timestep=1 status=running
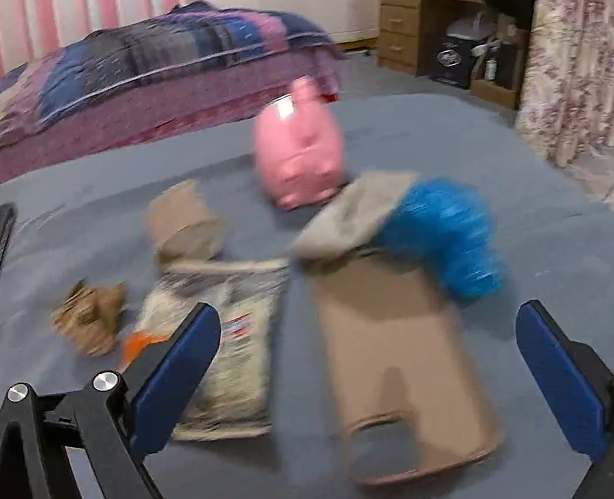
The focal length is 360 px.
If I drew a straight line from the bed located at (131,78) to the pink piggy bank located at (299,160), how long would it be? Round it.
93 centimeters
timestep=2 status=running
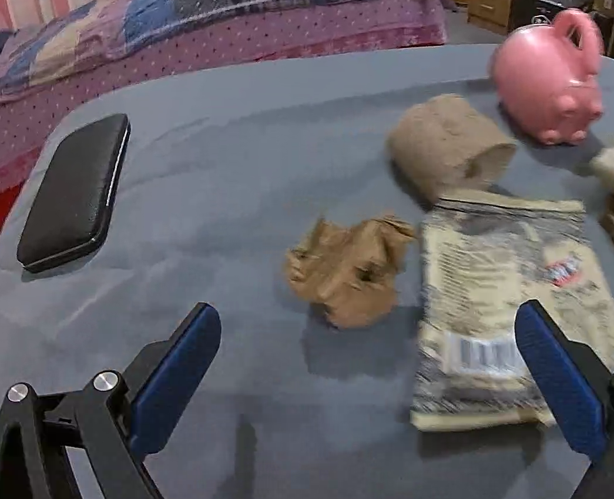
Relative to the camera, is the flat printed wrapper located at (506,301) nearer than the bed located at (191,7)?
yes
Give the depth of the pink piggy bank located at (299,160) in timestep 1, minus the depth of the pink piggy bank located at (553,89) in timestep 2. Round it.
9 centimeters
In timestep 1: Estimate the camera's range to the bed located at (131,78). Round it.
90 centimeters
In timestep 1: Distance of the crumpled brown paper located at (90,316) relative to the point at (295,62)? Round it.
115 centimeters
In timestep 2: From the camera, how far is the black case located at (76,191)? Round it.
22 centimeters
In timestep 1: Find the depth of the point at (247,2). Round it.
209 centimeters
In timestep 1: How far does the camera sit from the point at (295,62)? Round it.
112 centimeters
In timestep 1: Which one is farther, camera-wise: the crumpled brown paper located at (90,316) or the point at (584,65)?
the point at (584,65)
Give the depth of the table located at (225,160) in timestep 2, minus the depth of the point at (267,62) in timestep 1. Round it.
-84 centimeters
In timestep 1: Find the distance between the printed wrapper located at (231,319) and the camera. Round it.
22 centimeters
